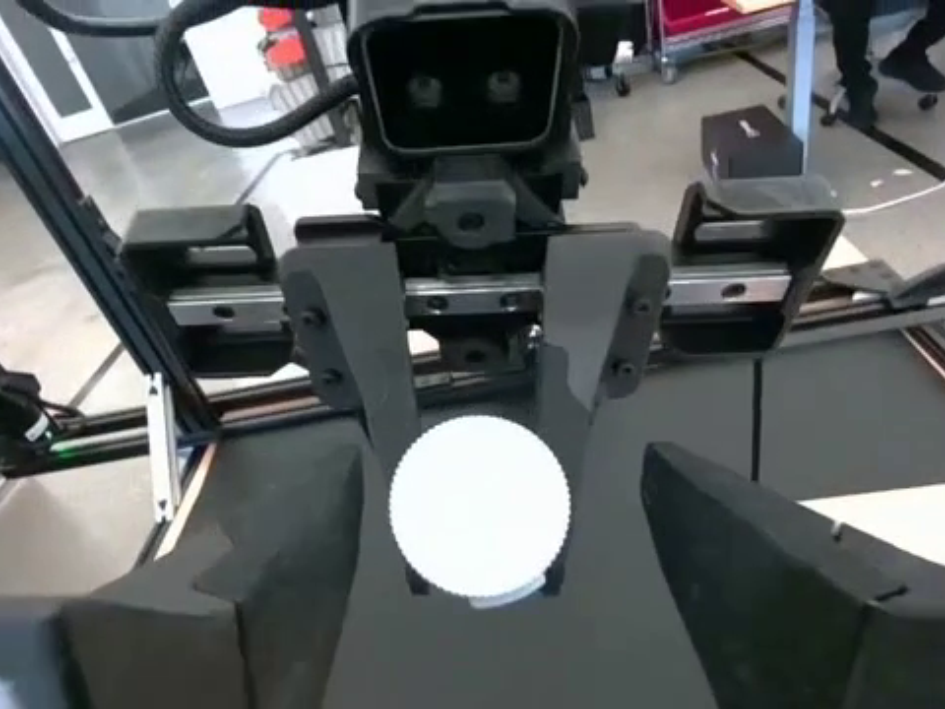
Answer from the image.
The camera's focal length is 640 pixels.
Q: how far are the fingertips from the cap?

13 mm.

